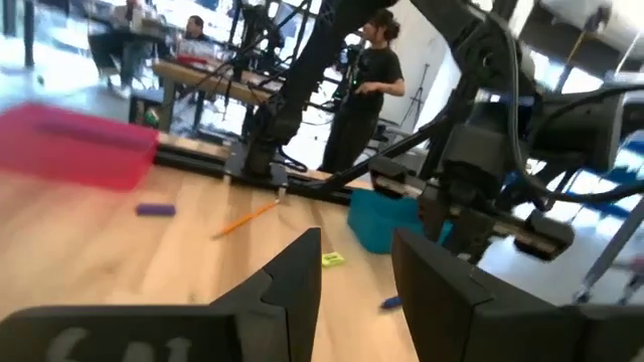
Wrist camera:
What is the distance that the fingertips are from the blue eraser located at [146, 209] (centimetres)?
Estimated at 42.3 cm.

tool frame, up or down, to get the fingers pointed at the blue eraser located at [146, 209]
It's down.

